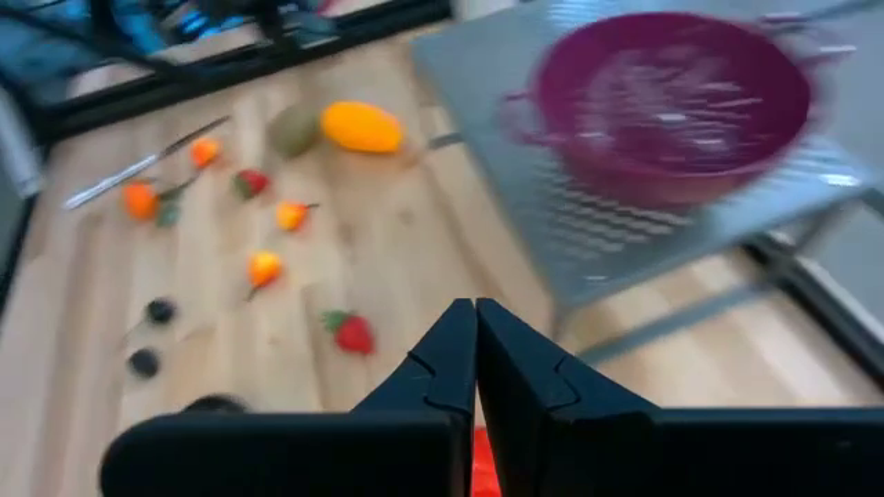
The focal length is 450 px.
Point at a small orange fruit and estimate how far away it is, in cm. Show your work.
Pixel: (140, 195)
Endpoints: (140, 181), (140, 218)
Apparent size = 218 - 181 = 37 px
Real size ≈ 4.3 cm
Distance = focal length * real size / apparent size = 450 * 4.3 / 37 = 52.3 cm
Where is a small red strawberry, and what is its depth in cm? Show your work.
Pixel: (348, 325)
Endpoints: (348, 312), (348, 351)
Apparent size = 351 - 312 = 39 px
Real size ≈ 3.4 cm
Distance = focal length * real size / apparent size = 450 * 3.4 / 39 = 39.2 cm
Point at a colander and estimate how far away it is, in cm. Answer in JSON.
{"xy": [670, 95], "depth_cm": 30.2}
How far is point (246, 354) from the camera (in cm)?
41.8
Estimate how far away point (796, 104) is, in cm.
25.2
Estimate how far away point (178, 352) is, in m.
0.428
